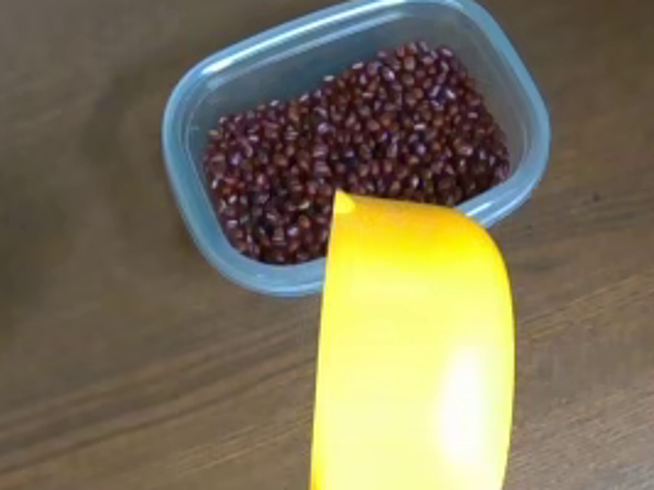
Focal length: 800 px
Which one's nearer, the spot at pixel (206,96) or the spot at pixel (28,118)? The spot at pixel (206,96)
Give me the range from the camera to the spot at pixel (576,35). Approx. 44.8 cm
Is the spot at pixel (263,162) nearer the camera than the spot at pixel (481,302) is? No
Measure the straight-line distance from the spot at pixel (206,96) to the spot at pixel (576,35). Approx. 22.0 cm
From where this photo was taken, how far away is the spot at pixel (211,162)? Approx. 37.1 cm
From the spot at pixel (82,363), how far is the spot at pixel (28,118)? Approx. 14.1 cm
